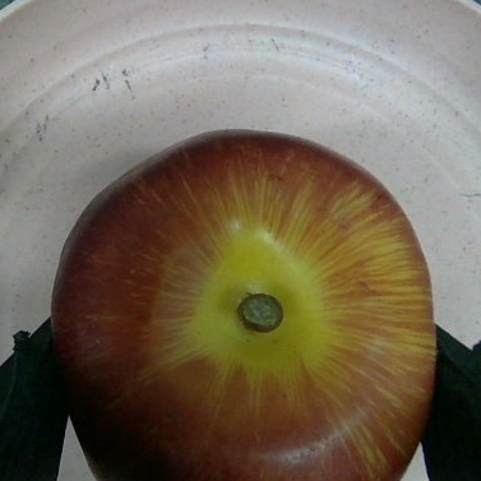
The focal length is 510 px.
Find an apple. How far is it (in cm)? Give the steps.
Position in the image: (243, 319)
Edges: (55, 334), (434, 334)
Apparent span = 434 - 55 = 379 px
True span ≈ 6.2 cm
Depth = focal length * true span / apparent span = 510 * 6.2 / 379 = 8.3 cm
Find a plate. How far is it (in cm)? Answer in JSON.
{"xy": [157, 45], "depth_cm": 15.7}
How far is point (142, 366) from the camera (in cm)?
7.7
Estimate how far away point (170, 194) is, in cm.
8.3
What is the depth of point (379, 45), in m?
0.161
